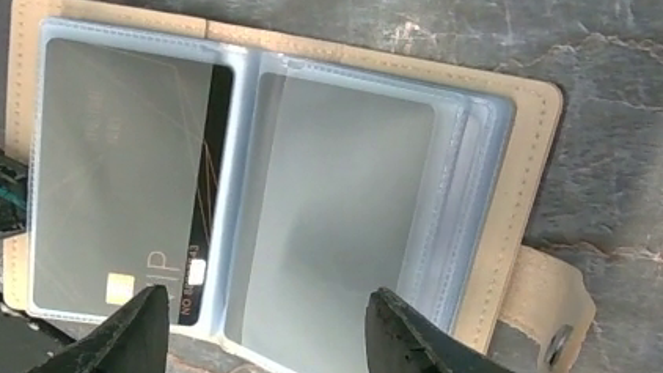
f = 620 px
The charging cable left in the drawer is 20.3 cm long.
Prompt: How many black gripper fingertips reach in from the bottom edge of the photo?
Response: Two black gripper fingertips reach in from the bottom edge.

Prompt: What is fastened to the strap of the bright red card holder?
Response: The card holder is actually beige or tan, not bright red, and its strap has a metal snap.

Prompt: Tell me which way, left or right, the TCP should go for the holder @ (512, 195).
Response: right

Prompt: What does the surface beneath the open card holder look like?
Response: It is a dark grey, stone-like surface with lighter brownish veins or cracks.

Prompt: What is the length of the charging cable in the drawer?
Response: The charging cable in the drawer is 20.3 cm long.

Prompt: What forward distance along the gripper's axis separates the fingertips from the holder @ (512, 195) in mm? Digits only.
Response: 25

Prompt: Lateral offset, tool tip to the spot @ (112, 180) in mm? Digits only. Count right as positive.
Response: -47

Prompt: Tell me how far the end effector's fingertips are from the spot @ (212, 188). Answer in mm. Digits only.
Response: 55

